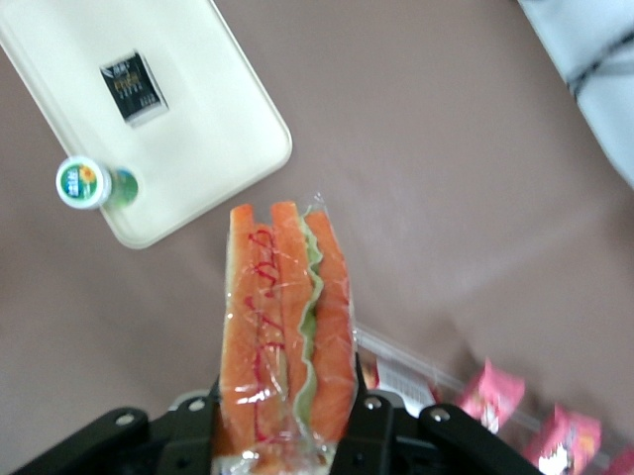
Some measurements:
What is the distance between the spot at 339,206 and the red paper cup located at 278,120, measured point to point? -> No red paper cup visible.
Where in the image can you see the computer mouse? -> Not in frame.
